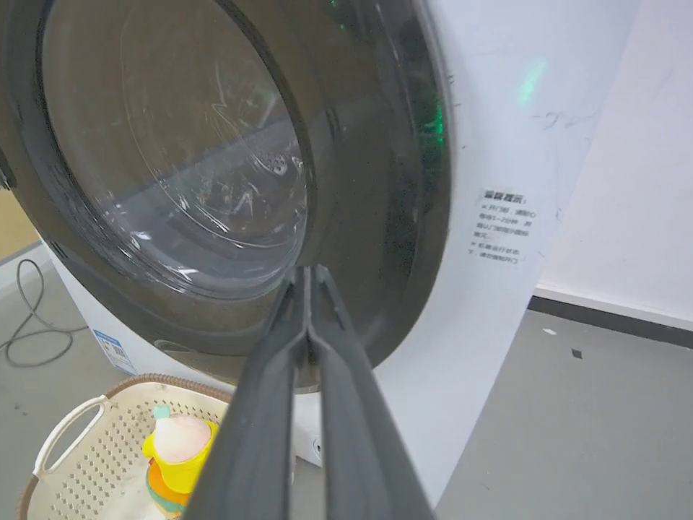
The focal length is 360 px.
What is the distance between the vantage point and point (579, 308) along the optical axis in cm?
81.0

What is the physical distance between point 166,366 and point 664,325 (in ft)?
3.140

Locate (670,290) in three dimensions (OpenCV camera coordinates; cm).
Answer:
(62.3, 5.9, 73.5)

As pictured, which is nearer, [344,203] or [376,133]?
[376,133]

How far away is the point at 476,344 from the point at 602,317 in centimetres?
67.7

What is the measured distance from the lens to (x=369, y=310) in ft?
0.847

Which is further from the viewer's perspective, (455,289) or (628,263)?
(628,263)

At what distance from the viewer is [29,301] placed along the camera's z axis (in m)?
0.837

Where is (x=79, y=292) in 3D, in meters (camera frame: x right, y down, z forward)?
(-0.423, 0.052, 0.509)

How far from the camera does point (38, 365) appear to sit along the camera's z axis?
26.56 inches

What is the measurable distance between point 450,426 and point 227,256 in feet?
0.947

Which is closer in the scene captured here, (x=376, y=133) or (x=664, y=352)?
(x=376, y=133)

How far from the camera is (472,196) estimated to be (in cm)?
22.6

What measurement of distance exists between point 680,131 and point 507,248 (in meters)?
0.589

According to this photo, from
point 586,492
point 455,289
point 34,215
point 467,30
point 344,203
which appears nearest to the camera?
point 467,30

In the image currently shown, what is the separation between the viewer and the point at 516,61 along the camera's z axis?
0.598ft

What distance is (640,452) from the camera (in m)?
0.600

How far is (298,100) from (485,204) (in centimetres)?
12.9

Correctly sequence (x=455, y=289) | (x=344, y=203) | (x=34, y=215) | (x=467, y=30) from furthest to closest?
1. (x=34, y=215)
2. (x=455, y=289)
3. (x=344, y=203)
4. (x=467, y=30)

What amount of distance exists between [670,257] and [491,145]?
71.4 centimetres

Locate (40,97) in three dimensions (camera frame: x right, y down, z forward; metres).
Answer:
(-0.299, -0.160, 0.303)

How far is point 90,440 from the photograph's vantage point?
1.437 ft

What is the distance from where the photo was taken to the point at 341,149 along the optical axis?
211 mm
